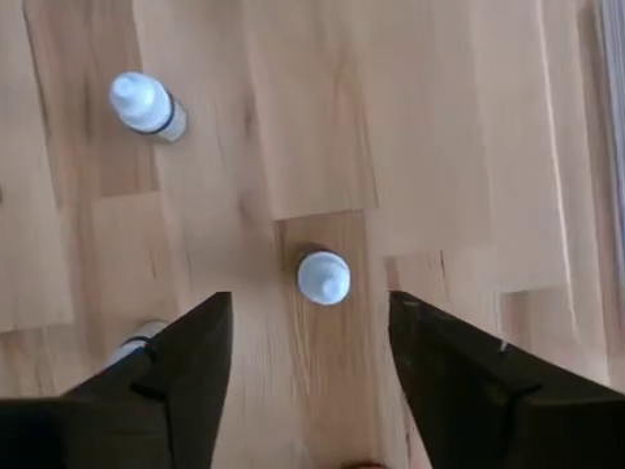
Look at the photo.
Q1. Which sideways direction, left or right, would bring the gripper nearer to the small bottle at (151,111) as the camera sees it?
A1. Left

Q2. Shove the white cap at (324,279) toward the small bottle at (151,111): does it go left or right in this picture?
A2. Left

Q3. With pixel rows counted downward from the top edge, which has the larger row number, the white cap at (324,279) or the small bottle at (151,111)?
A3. The white cap

